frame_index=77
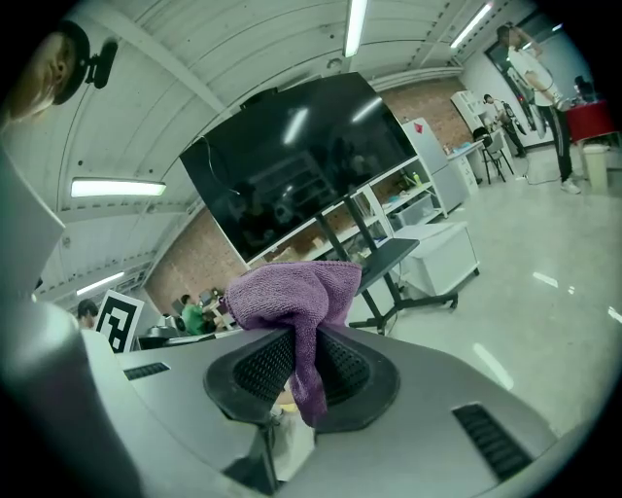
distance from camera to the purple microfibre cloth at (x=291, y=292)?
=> 0.10 m
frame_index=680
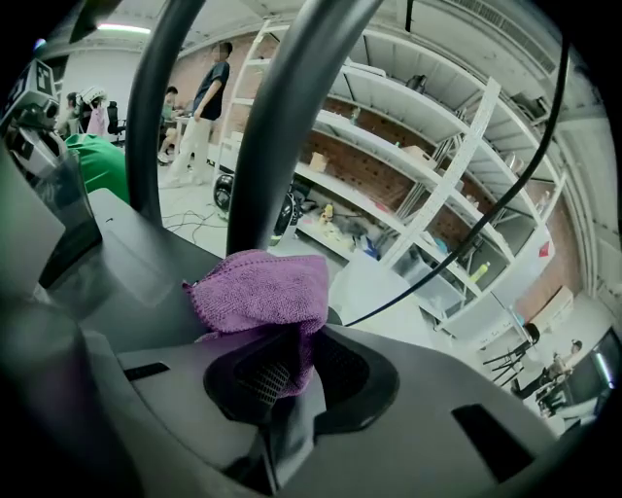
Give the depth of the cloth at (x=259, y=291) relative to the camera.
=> 0.10 m
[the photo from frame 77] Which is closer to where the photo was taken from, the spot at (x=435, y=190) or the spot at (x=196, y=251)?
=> The spot at (x=435, y=190)
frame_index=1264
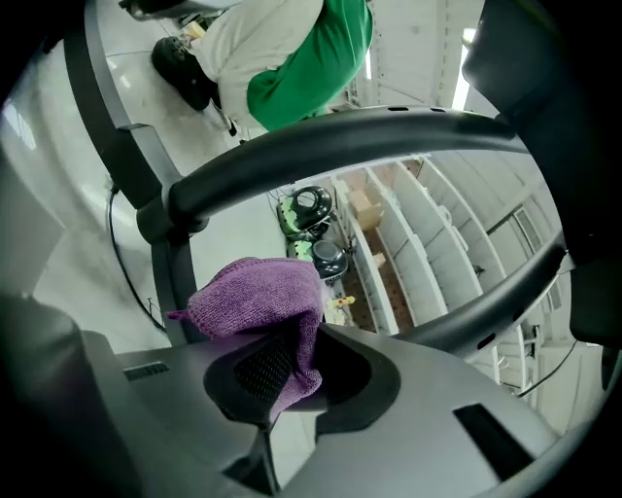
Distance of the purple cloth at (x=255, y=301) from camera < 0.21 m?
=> Yes
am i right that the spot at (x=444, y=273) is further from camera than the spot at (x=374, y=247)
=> No
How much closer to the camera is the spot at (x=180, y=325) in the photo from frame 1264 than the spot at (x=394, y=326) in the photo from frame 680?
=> 0.41 m
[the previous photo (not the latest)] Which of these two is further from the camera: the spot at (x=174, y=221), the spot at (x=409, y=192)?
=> The spot at (x=409, y=192)
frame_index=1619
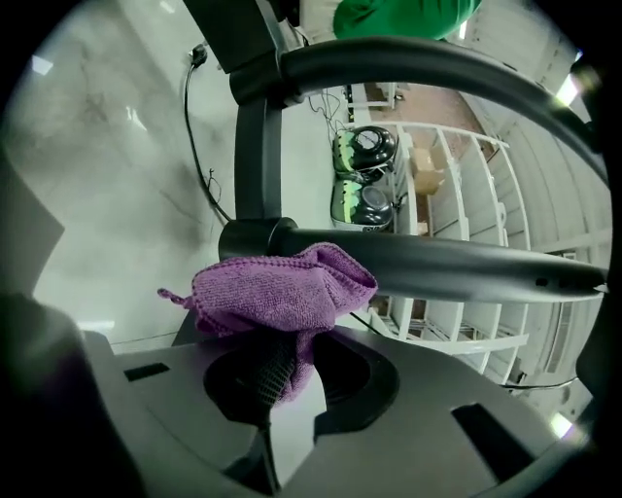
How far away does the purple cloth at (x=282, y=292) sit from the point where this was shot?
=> 0.08 m
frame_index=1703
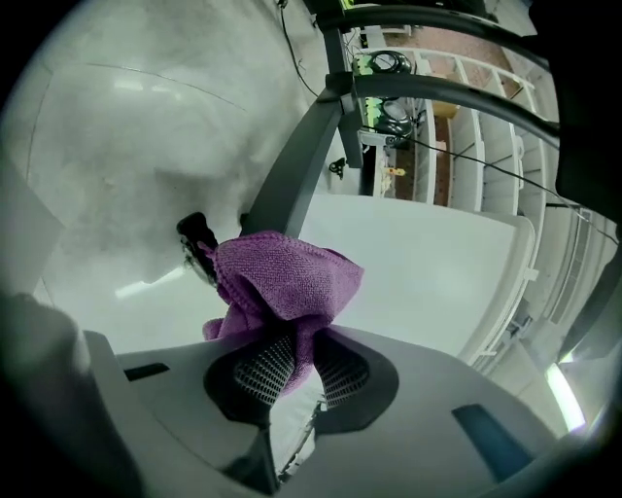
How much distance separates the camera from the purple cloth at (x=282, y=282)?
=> 0.08 m
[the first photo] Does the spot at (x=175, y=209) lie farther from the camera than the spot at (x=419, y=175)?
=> Yes
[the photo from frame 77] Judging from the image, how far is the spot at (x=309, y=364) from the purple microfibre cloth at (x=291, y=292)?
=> 0.06 m
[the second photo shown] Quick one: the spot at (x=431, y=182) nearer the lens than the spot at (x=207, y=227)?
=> Yes
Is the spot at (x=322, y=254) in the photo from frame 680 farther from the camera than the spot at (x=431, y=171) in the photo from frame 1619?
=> Yes
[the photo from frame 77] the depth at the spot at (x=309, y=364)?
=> 0.10 m
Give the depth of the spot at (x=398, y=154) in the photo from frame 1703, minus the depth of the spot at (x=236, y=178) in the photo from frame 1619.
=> 1.23 m
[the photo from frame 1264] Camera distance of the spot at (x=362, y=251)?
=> 1.20 m
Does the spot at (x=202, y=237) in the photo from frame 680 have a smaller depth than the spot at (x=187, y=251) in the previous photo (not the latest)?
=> No
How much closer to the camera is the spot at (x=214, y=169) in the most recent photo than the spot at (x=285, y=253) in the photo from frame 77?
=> 1.65 m
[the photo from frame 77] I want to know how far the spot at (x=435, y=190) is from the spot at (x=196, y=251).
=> 4.49 m
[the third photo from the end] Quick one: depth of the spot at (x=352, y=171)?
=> 1.52 m
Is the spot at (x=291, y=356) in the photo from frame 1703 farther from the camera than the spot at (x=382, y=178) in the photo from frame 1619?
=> No
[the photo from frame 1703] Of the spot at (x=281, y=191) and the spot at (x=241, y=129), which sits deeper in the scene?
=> The spot at (x=241, y=129)
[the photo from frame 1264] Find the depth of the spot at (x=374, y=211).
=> 1.17 m
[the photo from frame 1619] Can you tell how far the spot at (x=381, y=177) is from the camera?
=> 0.97 m
